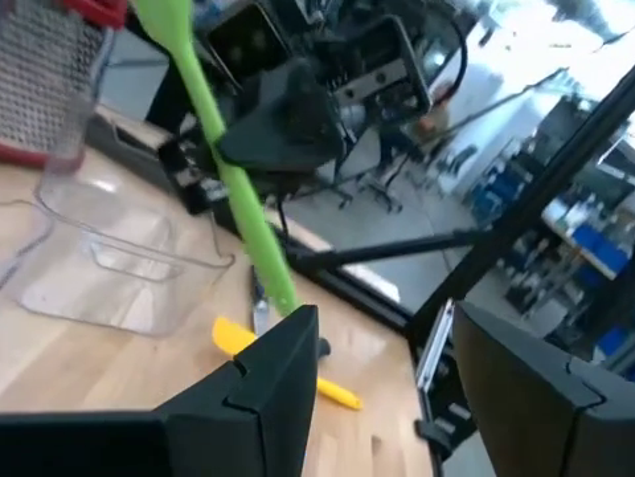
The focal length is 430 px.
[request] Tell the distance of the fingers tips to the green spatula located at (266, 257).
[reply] 10.3 centimeters
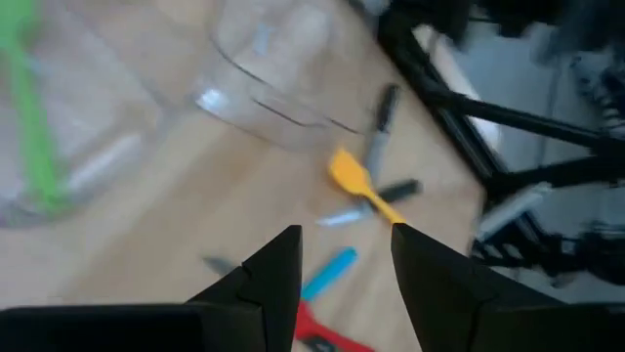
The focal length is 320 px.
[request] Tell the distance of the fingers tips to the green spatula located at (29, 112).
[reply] 27.0 centimeters
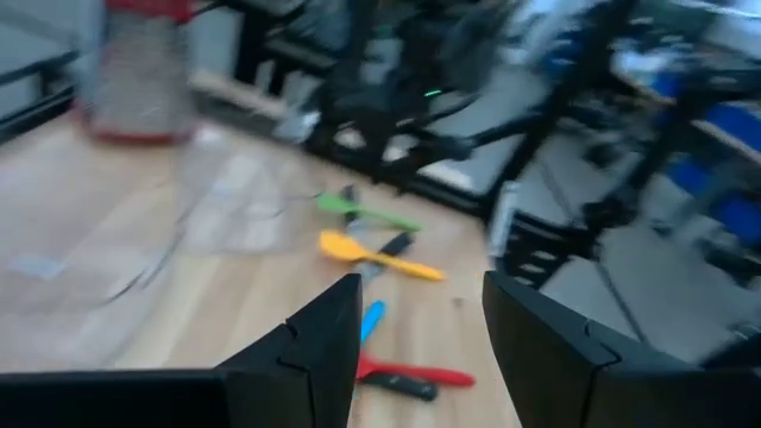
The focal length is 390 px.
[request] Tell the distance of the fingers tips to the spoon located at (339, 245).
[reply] 43.9 centimeters
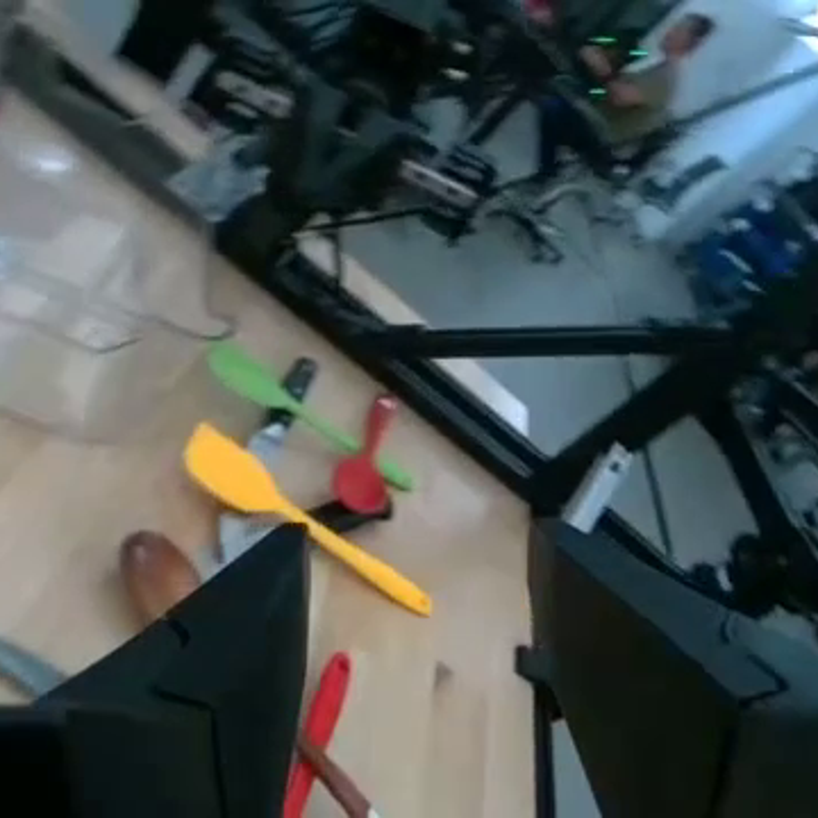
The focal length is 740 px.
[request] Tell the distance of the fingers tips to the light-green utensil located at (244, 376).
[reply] 41.0 centimeters
